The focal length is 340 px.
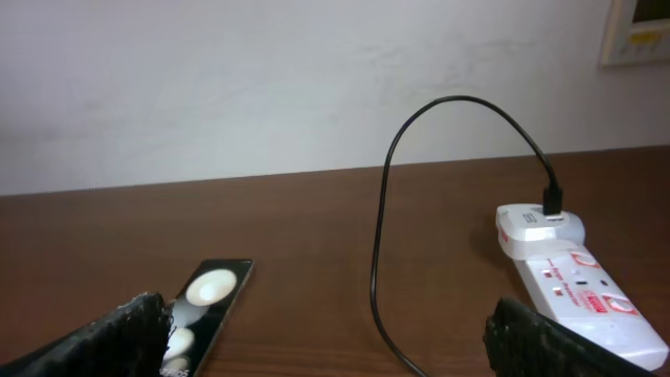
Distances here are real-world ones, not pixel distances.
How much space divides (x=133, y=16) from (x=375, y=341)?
627 mm

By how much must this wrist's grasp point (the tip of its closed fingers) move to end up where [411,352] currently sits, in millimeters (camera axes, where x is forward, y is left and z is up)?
(193, -68, -105)

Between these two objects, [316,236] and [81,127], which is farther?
[81,127]

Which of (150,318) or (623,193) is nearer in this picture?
(150,318)

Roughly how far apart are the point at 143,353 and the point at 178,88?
62.3 cm

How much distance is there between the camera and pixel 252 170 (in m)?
0.676

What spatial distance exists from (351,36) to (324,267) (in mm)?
372

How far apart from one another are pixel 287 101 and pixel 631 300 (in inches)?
20.85

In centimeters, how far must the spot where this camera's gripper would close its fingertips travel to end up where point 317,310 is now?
26.4

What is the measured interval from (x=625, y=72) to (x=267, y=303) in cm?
63.7

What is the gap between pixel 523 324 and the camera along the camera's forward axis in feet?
0.261

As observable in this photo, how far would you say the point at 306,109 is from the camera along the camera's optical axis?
61.0 centimetres

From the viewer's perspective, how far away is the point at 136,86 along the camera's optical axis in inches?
24.49

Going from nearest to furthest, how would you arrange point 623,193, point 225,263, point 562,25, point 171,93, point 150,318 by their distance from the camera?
point 150,318 → point 225,263 → point 623,193 → point 562,25 → point 171,93

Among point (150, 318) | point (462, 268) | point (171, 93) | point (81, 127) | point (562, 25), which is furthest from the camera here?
point (81, 127)

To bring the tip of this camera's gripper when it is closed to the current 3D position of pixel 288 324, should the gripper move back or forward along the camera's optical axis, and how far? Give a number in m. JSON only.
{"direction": "forward", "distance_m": 0.238}

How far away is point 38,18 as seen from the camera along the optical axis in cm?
58.5

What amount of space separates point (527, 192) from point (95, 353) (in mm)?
545

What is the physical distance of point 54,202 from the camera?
27.38 inches

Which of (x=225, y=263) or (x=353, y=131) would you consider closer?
(x=225, y=263)

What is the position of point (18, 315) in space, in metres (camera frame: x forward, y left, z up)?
(0.394, 0.367, -0.150)

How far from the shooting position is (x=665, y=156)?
538mm

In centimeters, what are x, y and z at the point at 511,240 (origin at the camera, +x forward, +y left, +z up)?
(33.0, -17.5, -5.1)

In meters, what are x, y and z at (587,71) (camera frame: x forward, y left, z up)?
(0.537, -0.408, 0.185)

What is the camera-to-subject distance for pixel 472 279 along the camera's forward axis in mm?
355

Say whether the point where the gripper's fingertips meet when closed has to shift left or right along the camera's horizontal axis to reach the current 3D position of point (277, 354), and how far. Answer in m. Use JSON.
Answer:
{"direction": "left", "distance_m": 0.048}

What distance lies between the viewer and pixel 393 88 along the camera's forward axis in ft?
1.901
